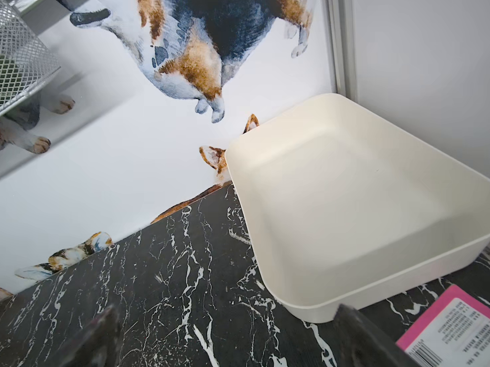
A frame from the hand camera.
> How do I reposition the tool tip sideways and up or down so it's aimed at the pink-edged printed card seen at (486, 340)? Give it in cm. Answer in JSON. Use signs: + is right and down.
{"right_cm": 23.9, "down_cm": 12.3}
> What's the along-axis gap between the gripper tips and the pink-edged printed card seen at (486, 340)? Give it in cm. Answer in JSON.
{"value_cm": 6.8}
